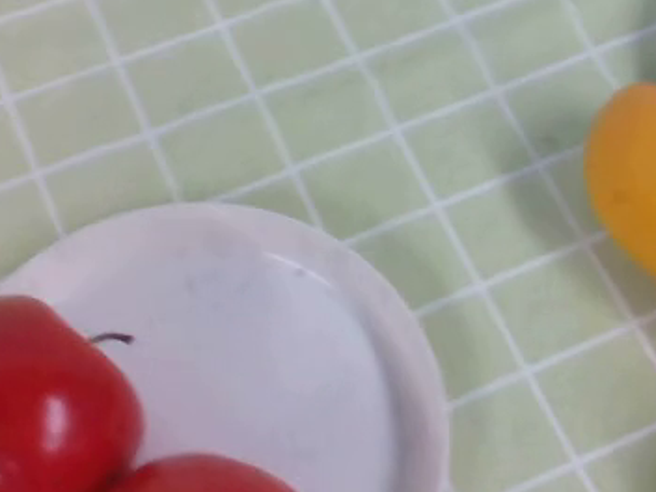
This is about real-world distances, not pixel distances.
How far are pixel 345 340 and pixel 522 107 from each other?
5.11 inches

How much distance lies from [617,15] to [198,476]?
0.285 metres

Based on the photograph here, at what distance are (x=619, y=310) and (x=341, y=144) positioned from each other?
13.2 centimetres

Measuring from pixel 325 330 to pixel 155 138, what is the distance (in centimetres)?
11.2

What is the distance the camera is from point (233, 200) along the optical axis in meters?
0.460

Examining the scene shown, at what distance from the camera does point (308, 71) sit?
0.486 m

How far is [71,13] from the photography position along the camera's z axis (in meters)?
0.501

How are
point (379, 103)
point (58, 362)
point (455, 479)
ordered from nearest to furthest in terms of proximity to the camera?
point (58, 362) < point (455, 479) < point (379, 103)

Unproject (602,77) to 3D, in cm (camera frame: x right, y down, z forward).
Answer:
(11.8, -7.2, 48.1)

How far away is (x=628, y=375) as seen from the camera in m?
0.424

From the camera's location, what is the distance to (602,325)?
1.420ft

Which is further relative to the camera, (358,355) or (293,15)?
(293,15)

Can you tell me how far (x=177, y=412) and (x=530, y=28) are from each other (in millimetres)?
226

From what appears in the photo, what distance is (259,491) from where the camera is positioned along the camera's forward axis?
1.115ft

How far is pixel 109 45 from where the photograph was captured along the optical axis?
0.494 m

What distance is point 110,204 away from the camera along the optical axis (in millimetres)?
460

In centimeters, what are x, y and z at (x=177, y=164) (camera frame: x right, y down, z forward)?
(-6.2, -3.3, 46.7)

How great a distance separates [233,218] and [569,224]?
13.5 centimetres

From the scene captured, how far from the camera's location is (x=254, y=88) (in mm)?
483

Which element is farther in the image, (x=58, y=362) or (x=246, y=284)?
(x=246, y=284)

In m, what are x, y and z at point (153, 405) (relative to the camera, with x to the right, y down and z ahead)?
(-0.065, 0.060, 0.420)

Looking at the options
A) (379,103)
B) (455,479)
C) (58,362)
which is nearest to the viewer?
(58,362)
